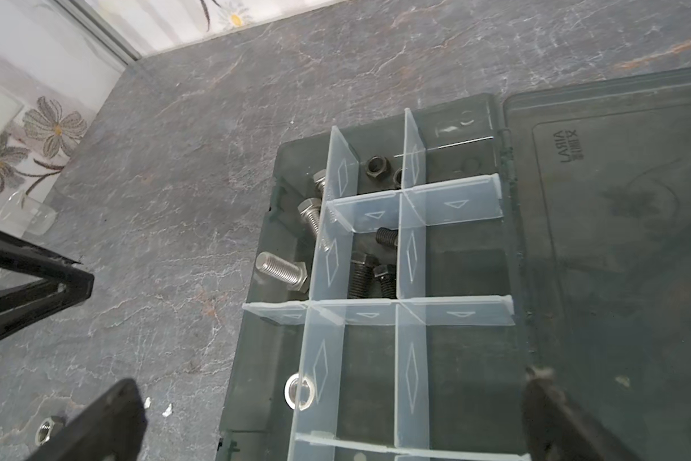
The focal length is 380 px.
To look directly at the dark grey plastic organizer box at (629, 225), should a person sharing the camera's viewpoint turn left or right?
Right.
To keep a napkin apart from the lid at (685, 180), which side of the photo, left or right, should it be placed on?
Left.
